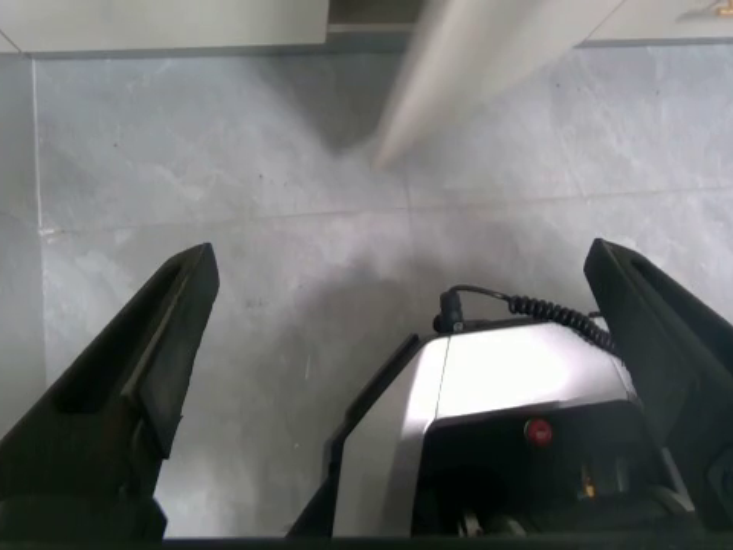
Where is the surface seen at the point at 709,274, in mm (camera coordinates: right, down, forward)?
(613, -1, 879)

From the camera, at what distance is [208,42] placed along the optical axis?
0.686 meters

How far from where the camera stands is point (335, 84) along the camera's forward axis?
2.736ft

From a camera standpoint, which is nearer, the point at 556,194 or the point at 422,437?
the point at 422,437

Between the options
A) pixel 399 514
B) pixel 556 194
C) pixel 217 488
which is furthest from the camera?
pixel 556 194

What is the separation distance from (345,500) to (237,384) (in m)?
0.288

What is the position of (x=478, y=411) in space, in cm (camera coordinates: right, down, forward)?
(12.3, 14.9, 54.1)

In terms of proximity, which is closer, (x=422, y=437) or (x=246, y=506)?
(x=422, y=437)

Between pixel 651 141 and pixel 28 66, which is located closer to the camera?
pixel 28 66

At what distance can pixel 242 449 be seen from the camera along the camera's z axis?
2.409 ft

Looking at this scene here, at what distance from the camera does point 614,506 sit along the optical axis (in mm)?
495

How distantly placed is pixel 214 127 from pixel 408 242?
360 mm

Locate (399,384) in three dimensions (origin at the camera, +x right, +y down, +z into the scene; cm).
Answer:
(3.6, 11.8, 53.7)

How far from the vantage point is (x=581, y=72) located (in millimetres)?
901

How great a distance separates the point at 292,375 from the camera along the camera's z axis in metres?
0.759

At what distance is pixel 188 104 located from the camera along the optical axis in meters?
0.795

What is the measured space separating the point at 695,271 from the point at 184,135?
904 millimetres

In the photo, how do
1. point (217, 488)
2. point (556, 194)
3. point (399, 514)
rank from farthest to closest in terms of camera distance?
point (556, 194)
point (217, 488)
point (399, 514)

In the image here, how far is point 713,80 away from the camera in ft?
3.088

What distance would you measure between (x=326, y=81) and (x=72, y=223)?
456 millimetres

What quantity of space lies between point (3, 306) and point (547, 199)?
0.831 metres

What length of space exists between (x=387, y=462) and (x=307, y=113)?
56.3cm

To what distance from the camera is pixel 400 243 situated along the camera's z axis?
2.663 feet
